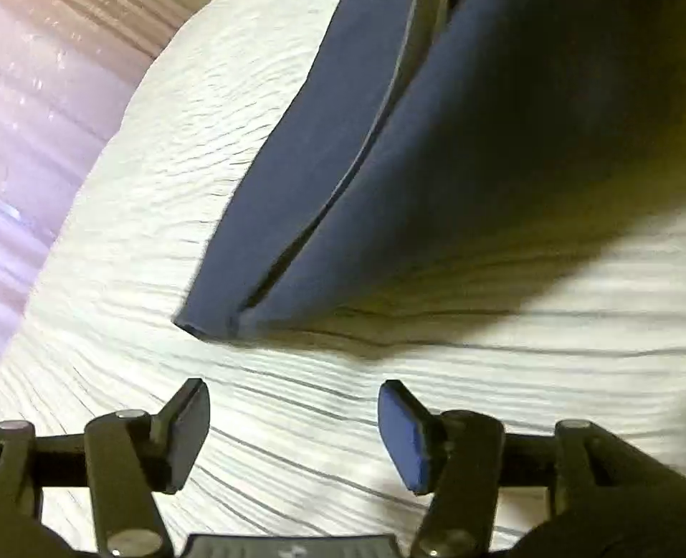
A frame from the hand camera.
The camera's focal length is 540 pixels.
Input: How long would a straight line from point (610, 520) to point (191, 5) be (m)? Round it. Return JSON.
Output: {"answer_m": 2.4}
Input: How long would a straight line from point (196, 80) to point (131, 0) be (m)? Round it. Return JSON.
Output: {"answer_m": 1.5}
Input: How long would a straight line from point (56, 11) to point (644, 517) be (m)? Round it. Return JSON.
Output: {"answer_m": 2.4}
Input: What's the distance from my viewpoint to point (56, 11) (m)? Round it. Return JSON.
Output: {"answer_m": 1.8}
